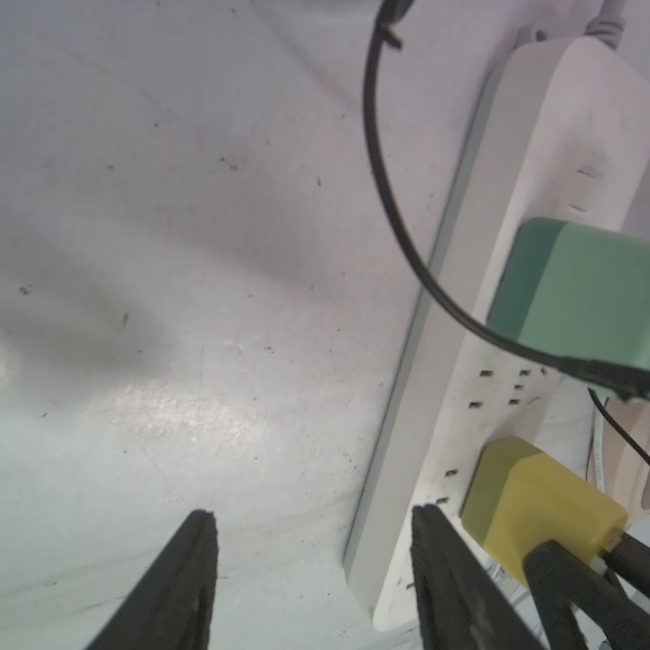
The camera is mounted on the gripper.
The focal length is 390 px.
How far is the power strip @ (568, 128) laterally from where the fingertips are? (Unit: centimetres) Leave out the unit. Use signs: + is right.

+9.3

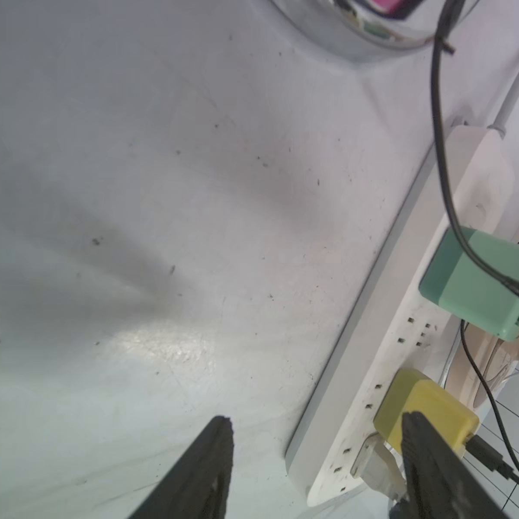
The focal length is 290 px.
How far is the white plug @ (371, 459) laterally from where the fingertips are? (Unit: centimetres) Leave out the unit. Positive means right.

+5.1

